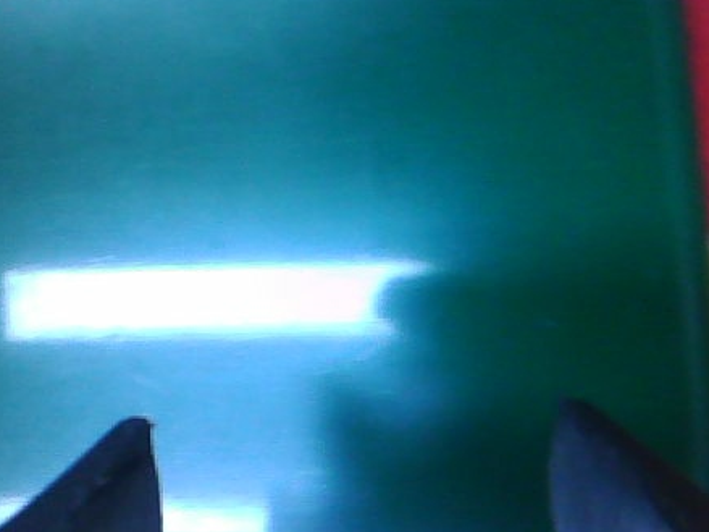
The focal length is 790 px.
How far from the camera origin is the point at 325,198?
0.685ft

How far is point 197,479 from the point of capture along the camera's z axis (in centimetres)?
21.0

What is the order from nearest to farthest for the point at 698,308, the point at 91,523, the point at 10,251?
1. the point at 91,523
2. the point at 698,308
3. the point at 10,251

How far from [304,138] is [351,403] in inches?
2.78

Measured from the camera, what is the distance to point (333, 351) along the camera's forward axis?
0.679ft

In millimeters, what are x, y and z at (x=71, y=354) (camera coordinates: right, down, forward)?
(-76, 24, 216)

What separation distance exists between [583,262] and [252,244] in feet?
0.280

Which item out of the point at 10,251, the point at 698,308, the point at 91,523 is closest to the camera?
the point at 91,523

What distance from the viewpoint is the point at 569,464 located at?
0.106 m

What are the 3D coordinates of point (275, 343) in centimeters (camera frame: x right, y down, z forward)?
(-2.1, 2.0, 20.9)

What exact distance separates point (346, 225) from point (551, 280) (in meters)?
0.054

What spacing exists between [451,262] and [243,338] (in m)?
0.058

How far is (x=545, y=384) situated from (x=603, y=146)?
0.201ft

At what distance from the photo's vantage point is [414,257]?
205mm

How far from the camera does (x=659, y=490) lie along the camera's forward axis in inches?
3.43

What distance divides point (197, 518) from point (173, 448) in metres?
0.019

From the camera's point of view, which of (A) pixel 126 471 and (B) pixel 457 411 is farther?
(B) pixel 457 411

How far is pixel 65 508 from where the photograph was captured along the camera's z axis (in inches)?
3.44

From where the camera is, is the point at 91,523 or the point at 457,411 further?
the point at 457,411

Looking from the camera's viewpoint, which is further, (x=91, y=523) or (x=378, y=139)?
(x=378, y=139)

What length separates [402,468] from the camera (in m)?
0.204

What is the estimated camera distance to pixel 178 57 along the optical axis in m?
0.215

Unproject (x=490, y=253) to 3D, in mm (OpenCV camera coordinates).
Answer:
(35, -3, 203)
